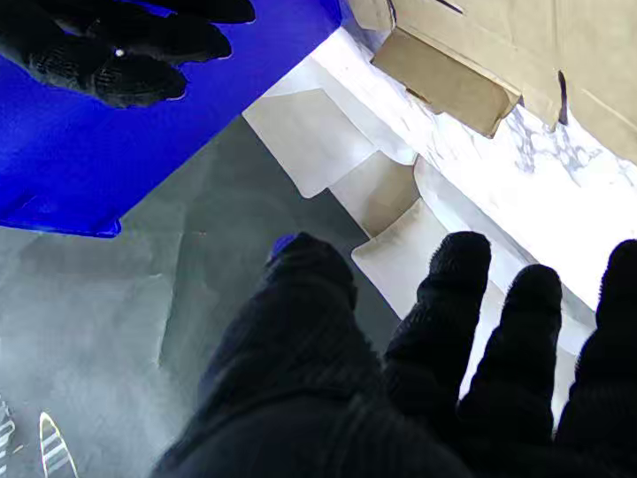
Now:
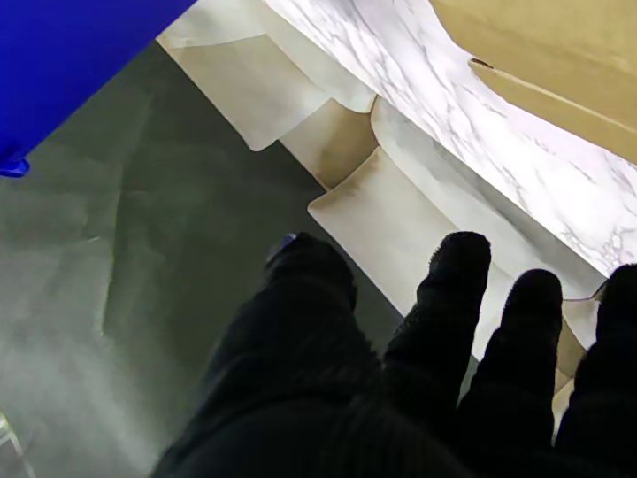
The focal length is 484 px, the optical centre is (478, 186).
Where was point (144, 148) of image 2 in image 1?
[207, 192]
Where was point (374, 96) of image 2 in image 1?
[416, 152]
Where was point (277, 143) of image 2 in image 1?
[326, 191]
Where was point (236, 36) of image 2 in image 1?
[295, 90]
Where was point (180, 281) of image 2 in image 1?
[231, 319]
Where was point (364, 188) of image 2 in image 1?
[405, 238]
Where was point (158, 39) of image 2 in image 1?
hidden
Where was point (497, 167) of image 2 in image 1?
[534, 239]
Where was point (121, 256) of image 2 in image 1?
[180, 293]
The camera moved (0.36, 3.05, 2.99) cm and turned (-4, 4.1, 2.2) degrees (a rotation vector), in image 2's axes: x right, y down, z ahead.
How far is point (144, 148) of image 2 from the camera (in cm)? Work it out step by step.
In image 1: (207, 192)
Lens distortion: small
Corrected for the turn = (207, 192) rotated by (4, -4.1, -2.2) degrees = (159, 169)
Shift in y = 169 − 148 = 21 px
Pixels from centre = 169 − 186 = -17 px
Depth = (focal length × move down − pixels from centre × move ahead) ÷ shift = (484 × 3.05 − (-17) × 2.99) ÷ 21 = (1476.2 − (-50.83)) ÷ 21 = 1527.03 ÷ 21 = 72.7 cm
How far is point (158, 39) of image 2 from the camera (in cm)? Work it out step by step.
In image 1: hidden, so can't triangulate
Estimated depth ≈ 80.5 cm
